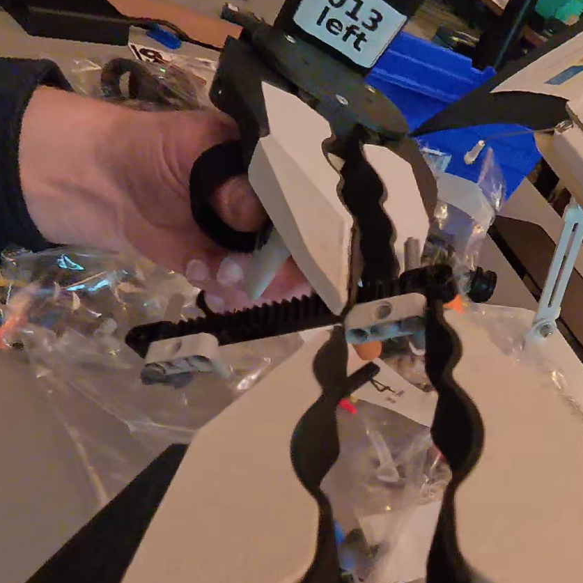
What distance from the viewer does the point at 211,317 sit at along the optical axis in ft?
0.578

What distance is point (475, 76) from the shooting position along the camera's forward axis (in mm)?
820

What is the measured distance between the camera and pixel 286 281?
23.5cm

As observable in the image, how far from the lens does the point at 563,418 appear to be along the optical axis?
0.089 m

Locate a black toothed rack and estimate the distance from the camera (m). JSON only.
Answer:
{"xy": [239, 325], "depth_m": 0.171}
